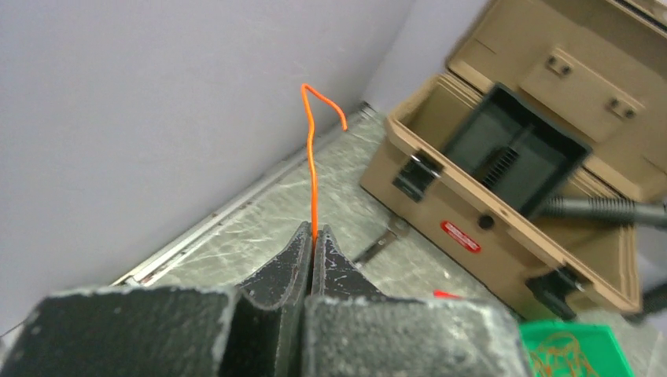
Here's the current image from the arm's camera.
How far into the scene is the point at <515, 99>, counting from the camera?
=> 58.9 centimetres
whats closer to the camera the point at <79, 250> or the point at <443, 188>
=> The point at <79, 250>
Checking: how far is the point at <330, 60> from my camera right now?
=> 52.9 centimetres
